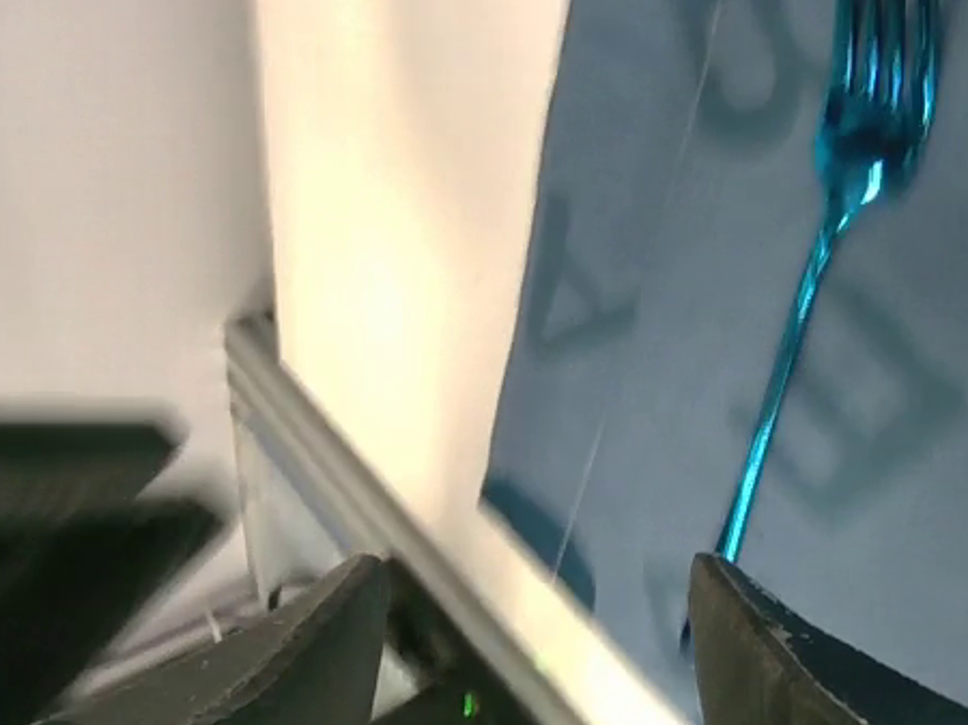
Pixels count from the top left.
### How far does the TCP still need to travel forward to reach the level of the fork?
8.1 cm

### Which way is the fork from the fingertips, left or right, and how far?
6.9 cm right

